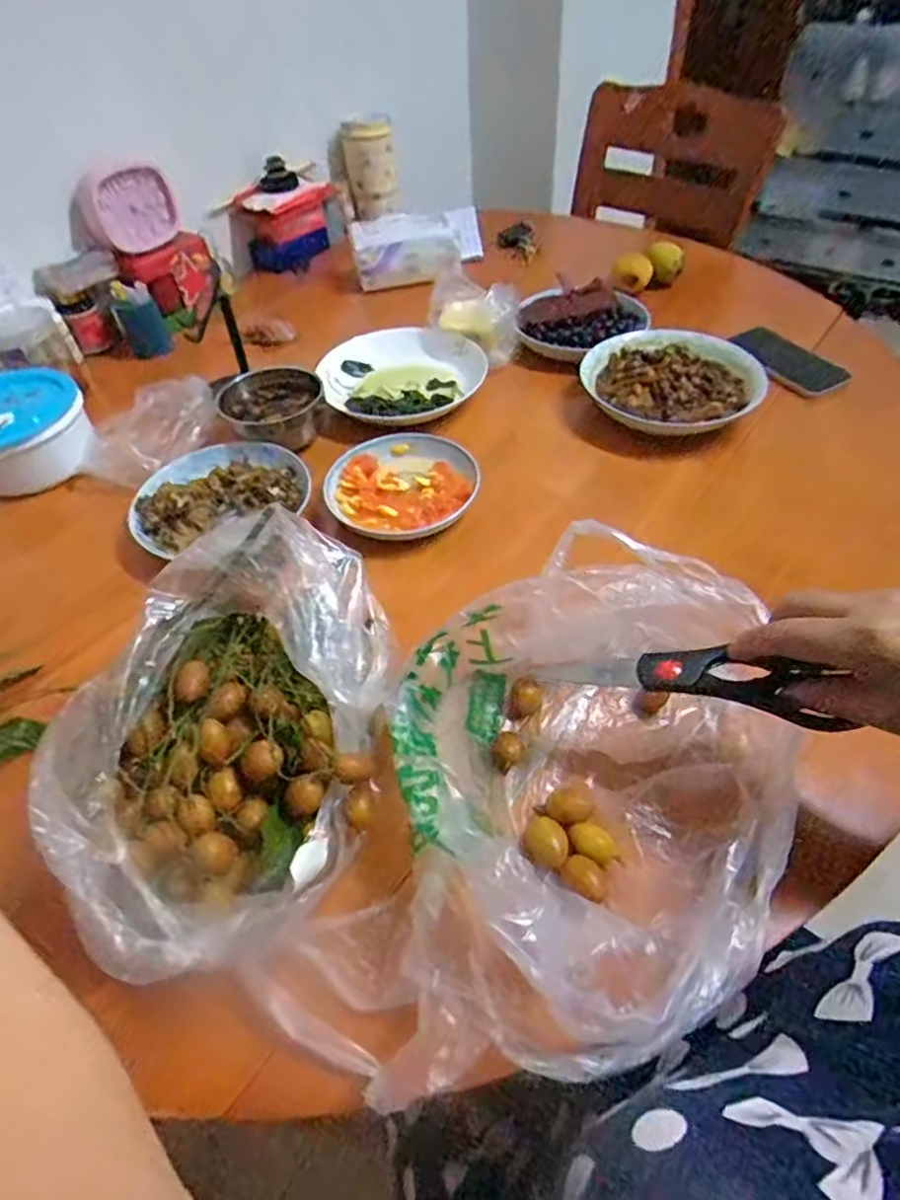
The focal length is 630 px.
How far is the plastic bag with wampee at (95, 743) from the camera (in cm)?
39.2
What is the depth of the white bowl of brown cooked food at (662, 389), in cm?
71.6
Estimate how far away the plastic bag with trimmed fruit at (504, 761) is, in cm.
39.3
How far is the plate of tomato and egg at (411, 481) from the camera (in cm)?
63.6
